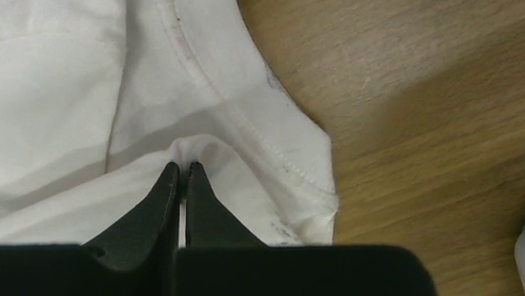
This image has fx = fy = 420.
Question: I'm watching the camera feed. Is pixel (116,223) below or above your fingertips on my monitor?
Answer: below

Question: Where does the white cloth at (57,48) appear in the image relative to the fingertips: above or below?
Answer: above

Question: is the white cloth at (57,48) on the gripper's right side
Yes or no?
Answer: no

